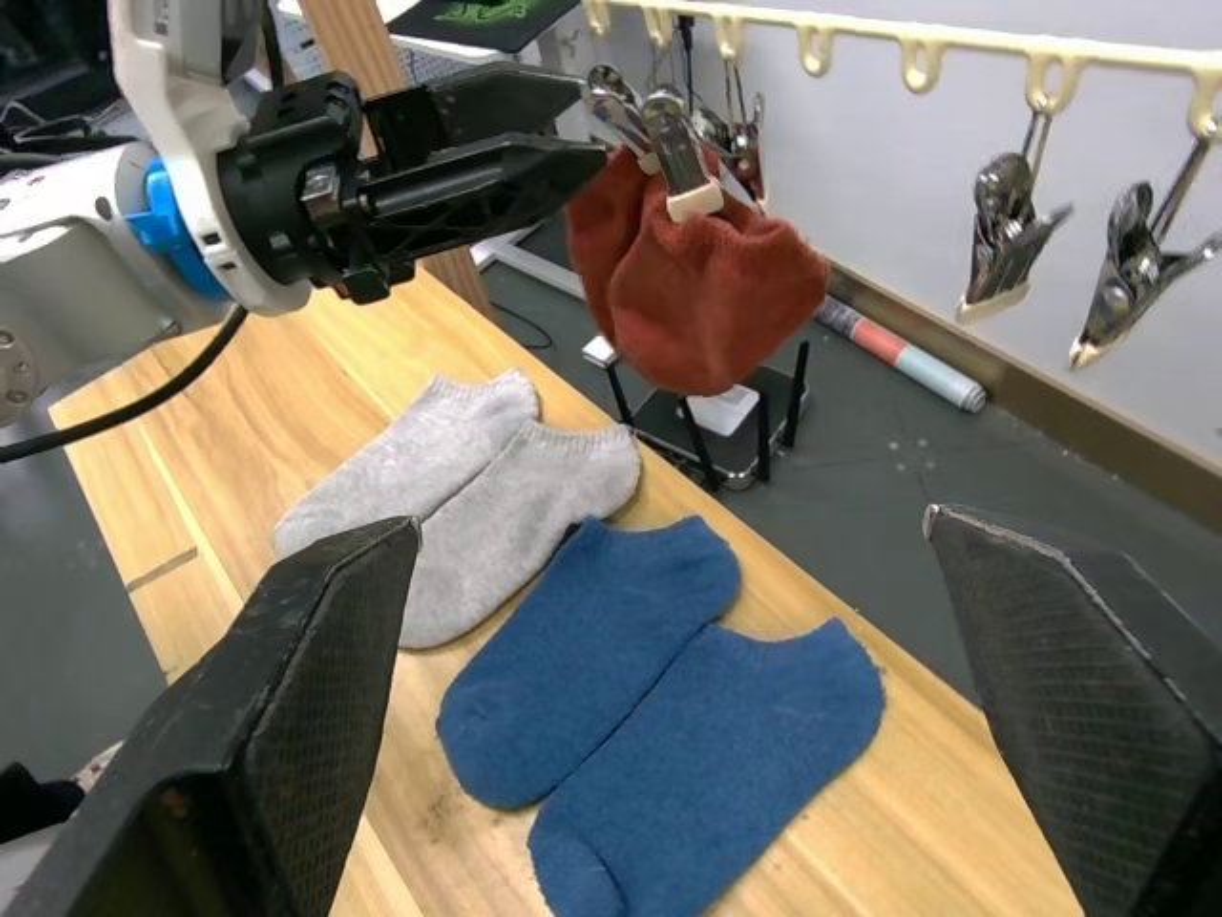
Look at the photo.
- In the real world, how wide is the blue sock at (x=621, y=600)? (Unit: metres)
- 0.075 metres
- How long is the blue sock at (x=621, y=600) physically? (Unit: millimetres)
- 166 millimetres
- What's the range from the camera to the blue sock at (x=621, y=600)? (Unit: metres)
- 0.366 metres
